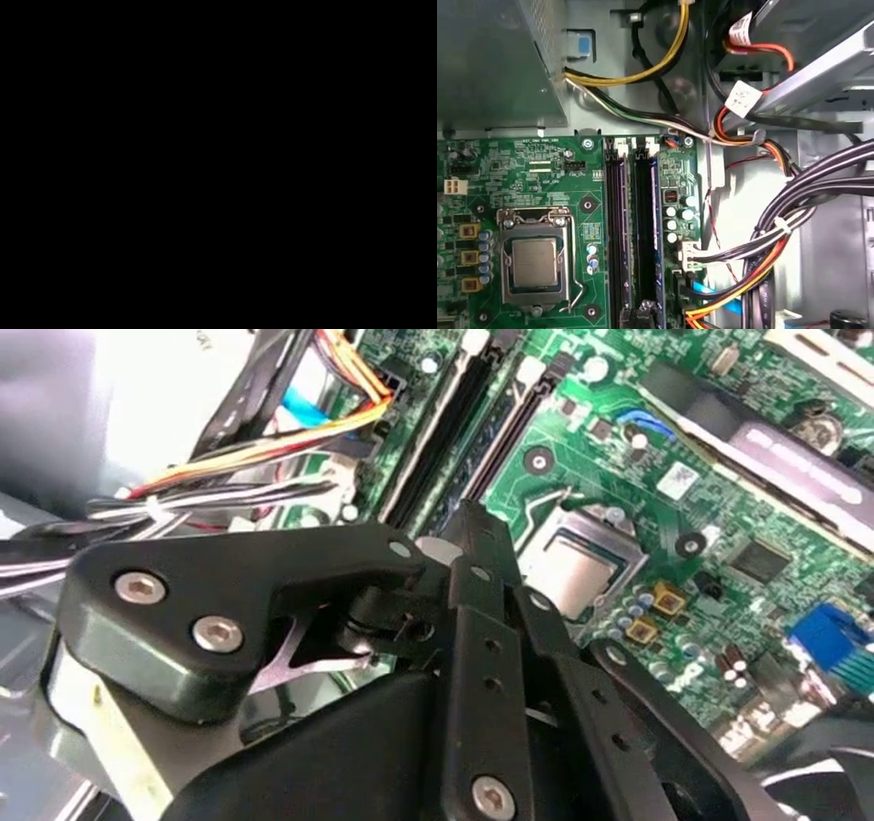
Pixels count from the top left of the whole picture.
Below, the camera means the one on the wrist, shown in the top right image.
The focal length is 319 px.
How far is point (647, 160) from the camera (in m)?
0.213
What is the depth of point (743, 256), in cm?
18.3
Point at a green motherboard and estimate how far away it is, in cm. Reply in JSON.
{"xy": [441, 176], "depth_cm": 22.1}
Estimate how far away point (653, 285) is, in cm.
22.0
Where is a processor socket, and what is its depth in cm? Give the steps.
Position in the image: (533, 265)
Edge pixels: (533, 238), (533, 287)
Span in pixels = 287 - 238 = 49 px
Actual span ≈ 3.3 cm
Distance from the camera = focal length * actual span / span in pixels = 319 * 3.3 / 49 = 21.5 cm
